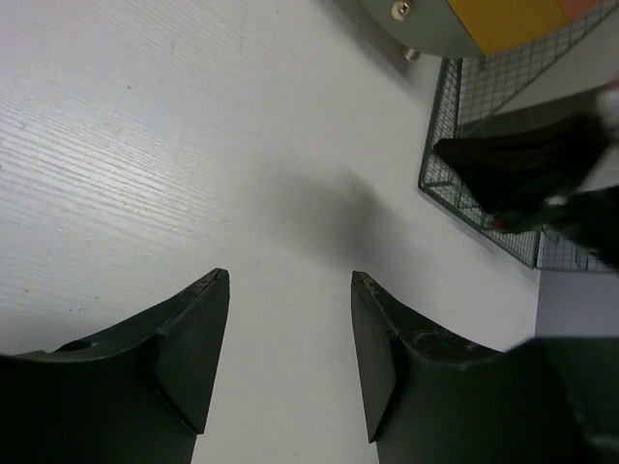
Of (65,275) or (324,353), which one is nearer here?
(65,275)

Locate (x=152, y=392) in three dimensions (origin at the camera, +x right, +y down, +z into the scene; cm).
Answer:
(-3.0, 3.1, 7.4)

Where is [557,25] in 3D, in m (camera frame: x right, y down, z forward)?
(0.245, -0.202, 0.361)

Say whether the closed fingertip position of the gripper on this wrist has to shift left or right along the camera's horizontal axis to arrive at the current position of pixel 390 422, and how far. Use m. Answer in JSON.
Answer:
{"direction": "right", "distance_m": 0.023}

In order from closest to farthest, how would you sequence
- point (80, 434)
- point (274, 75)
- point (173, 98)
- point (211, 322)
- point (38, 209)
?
point (80, 434)
point (211, 322)
point (38, 209)
point (173, 98)
point (274, 75)

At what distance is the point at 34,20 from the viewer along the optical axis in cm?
24.2

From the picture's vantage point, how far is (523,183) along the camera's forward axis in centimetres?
27.4

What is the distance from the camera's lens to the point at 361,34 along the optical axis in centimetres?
43.5

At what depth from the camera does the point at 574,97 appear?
434mm

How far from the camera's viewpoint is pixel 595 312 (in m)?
0.71

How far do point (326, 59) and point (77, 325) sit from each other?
1.110 feet

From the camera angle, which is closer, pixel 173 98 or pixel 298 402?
pixel 173 98

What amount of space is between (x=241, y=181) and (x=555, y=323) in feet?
2.41

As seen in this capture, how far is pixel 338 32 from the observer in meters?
0.41

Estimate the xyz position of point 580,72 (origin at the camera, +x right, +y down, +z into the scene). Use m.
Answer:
(0.317, -0.186, 0.427)

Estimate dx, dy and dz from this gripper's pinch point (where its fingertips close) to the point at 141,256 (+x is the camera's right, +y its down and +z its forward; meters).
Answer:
(-0.114, -0.001, 0.132)

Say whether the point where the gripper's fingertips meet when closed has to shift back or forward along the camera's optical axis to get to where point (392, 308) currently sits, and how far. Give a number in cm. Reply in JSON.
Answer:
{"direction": "back", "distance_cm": 4.8}

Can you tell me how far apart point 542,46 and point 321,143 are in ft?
1.04

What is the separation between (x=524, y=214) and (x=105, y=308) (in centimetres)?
32.1

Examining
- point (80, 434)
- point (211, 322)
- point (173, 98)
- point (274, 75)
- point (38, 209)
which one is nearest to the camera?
point (80, 434)

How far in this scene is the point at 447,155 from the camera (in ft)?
1.12

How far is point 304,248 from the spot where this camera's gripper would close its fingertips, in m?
0.23

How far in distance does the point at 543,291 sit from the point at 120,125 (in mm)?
826

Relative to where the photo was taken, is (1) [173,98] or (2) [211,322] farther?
(1) [173,98]

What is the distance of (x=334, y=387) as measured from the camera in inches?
15.65

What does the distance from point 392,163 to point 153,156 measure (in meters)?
0.29

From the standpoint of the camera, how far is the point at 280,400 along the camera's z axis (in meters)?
0.36
